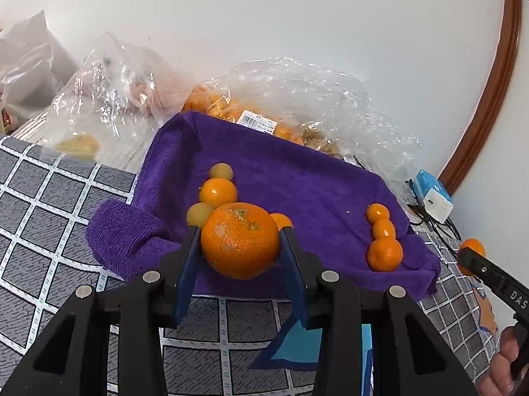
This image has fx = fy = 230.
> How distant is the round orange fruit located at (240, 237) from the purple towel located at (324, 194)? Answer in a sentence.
Between the purple towel located at (324, 194) and the round orange fruit located at (240, 237), the distance is 22.9 centimeters.
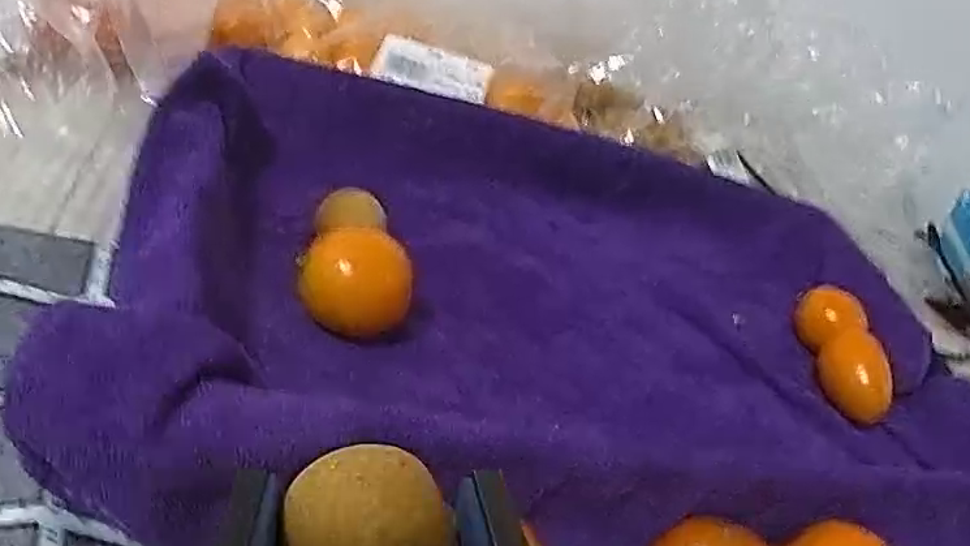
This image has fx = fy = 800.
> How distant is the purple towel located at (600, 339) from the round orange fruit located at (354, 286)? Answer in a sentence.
Between the round orange fruit located at (354, 286) and the purple towel located at (600, 339), the distance is 10.5 centimeters.
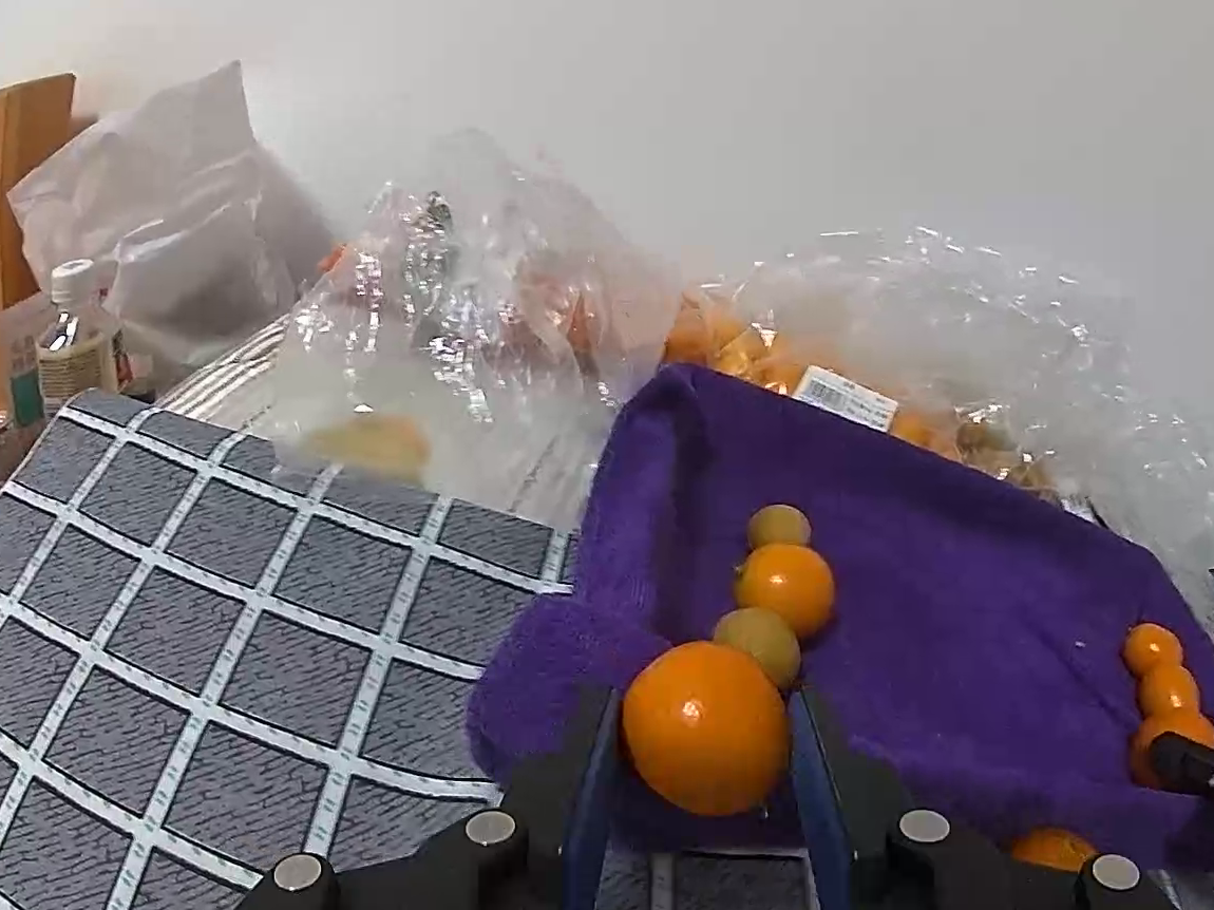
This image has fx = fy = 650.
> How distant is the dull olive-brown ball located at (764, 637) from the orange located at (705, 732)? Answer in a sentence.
Between the orange located at (705, 732) and the dull olive-brown ball located at (764, 637), the distance is 8.7 centimeters.
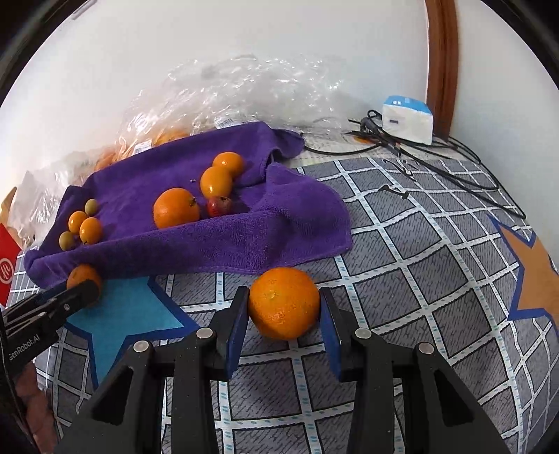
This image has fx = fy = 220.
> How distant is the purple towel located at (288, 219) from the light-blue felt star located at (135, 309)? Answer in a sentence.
Between the light-blue felt star located at (135, 309) and the purple towel located at (288, 219), the distance is 13.7 centimeters.
